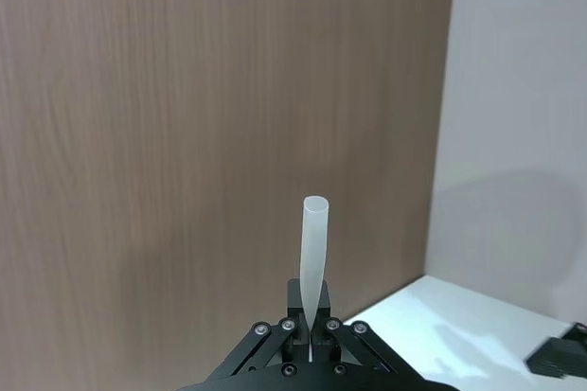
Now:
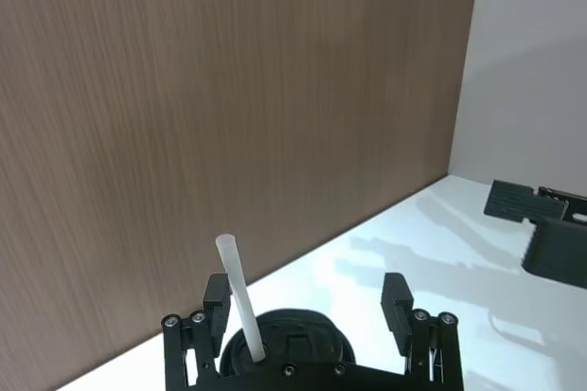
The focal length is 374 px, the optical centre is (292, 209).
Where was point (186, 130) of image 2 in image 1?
[201, 245]
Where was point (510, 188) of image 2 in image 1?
moved
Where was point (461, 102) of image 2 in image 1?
[433, 213]
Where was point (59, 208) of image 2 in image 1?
[92, 311]
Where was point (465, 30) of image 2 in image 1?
[433, 156]
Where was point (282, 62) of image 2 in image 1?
[282, 189]
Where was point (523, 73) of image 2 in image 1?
[482, 194]
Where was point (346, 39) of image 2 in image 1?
[333, 169]
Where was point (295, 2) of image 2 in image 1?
[294, 145]
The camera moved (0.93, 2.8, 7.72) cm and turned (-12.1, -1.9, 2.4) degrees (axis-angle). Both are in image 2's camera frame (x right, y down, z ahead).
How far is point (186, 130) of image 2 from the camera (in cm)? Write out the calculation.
Match in image 1: (201, 245)
Lens distortion: small
Corrected for the turn = (201, 245) rotated by (12.1, 1.9, -2.4) degrees = (214, 169)
Parallax in y = 169 − 130 = 39 px
Pixels from centre = 169 − 209 = -40 px
Depth = (focal length × move down − pixels from centre × move ahead) ÷ parallax = (374 × 2.8 − (-40) × 7.72) ÷ 39 = (1047.2 − (-308.8)) ÷ 39 = 1356 ÷ 39 = 34.8 cm
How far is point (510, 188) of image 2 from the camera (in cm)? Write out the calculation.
Match in image 1: it moved, so can't triangulate
Depth ≈ 18.6 cm
